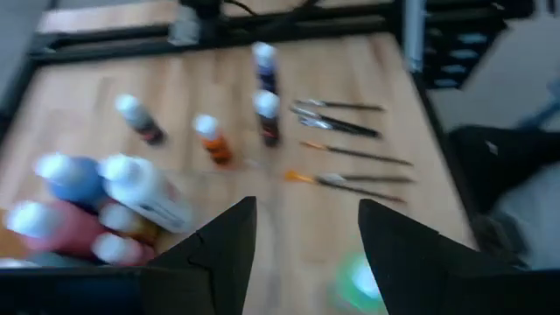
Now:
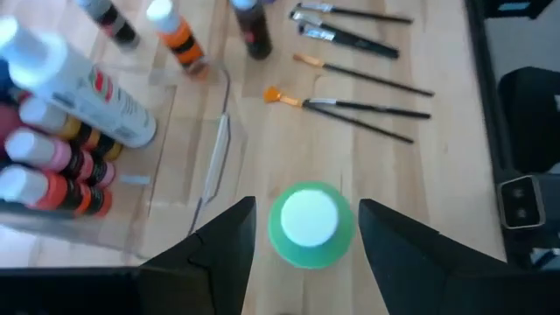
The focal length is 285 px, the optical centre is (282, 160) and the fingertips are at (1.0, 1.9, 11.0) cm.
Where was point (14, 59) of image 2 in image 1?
[120, 182]
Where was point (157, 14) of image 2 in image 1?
[205, 128]
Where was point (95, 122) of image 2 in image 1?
[161, 219]
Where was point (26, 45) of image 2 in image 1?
[130, 171]
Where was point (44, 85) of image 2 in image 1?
[135, 198]
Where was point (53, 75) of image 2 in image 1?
[143, 190]
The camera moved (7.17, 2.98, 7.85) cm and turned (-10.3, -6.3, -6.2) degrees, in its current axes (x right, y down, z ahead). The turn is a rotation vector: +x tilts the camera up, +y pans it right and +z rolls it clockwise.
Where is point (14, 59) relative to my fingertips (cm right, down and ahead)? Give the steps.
Match in image 1: (120, 182)
Lens distortion: small
Corrected for the turn = (120, 182) rotated by (10.3, 6.3, 6.2) degrees = (160, 116)
Shift in x = 160 - 14 = 146 px
Pixels from centre = 160 - 282 = -122 px
Depth = (focal length × move right - pixels from centre × move ahead) / shift = (285 × 7.17 - (-122) × 7.85) / 146 = (2043.45 - (-957.7)) / 146 = 3001.15 / 146 = 20.6 cm
Right of the camera ≈ -19.7 cm
Down from the camera ≈ -7.4 cm
Offset = (right, down, depth) - fingertips = (-19.7, -7.4, 20.6) - (1.0, 1.9, 11.0) = (-20.7, -9.3, 9.6) cm
If I closed now, would that point be between the fingertips? no
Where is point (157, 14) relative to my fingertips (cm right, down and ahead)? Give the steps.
Match in image 1: (205, 128)
Lens distortion: small
Corrected for the turn = (205, 128) rotated by (10.3, 6.3, 6.2) degrees = (242, 69)
Shift in x = 242 - 157 = 85 px
Pixels from centre = 242 - 282 = -40 px
Depth = (focal length × move right - pixels from centre × move ahead) / shift = (285 × 7.17 - (-40) × 7.85) / 85 = (2043.45 - (-314)) / 85 = 2357.45 / 85 = 27.7 cm
Right of the camera ≈ -12.2 cm
Down from the camera ≈ -14.4 cm
Offset = (right, down, depth) - fingertips = (-12.2, -14.4, 27.7) - (1.0, 1.9, 11.0) = (-13.2, -16.3, 16.7) cm
If I closed now, would that point be between the fingertips? no
